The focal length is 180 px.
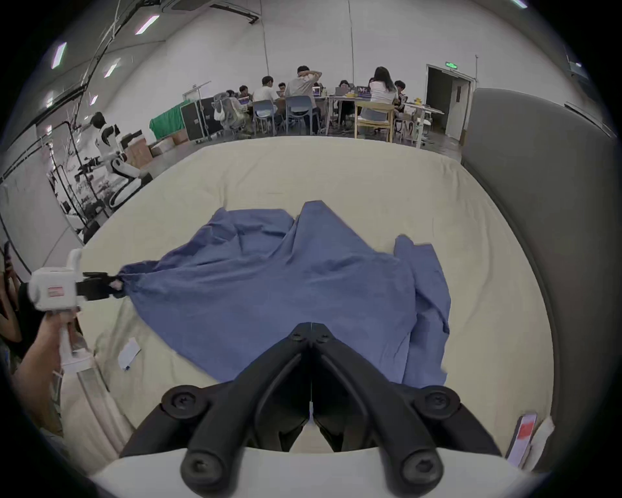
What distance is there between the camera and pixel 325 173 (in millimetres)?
627

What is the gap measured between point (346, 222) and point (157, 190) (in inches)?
39.16

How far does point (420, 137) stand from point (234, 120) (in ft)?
11.11

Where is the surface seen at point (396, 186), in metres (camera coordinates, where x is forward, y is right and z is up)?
(0.546, 0.283, 0.207)

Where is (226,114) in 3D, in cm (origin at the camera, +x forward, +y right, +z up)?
(274.1, -164.4, 263.3)

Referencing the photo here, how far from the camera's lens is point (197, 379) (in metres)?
0.21

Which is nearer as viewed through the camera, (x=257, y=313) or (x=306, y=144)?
(x=257, y=313)

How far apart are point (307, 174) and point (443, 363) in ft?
2.15

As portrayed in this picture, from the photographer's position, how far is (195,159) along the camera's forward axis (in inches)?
40.60

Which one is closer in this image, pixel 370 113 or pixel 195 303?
pixel 195 303

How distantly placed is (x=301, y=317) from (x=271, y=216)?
0.28 meters

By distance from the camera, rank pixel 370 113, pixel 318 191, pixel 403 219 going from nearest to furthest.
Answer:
pixel 403 219, pixel 318 191, pixel 370 113

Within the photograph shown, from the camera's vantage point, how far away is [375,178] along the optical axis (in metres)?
0.59

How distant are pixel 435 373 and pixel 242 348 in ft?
0.96

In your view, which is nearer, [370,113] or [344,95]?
[370,113]

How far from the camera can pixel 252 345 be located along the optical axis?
247 mm

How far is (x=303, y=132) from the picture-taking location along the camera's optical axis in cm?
320.7

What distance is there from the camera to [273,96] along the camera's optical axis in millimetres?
2557

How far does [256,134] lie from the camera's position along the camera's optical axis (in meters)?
3.47

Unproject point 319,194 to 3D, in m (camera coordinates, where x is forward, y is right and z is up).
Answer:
(0.526, 0.025, 0.162)

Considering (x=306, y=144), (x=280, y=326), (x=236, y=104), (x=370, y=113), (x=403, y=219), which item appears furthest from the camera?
(x=236, y=104)

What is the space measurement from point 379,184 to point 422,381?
21.61 inches

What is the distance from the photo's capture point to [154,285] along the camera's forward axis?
316 mm
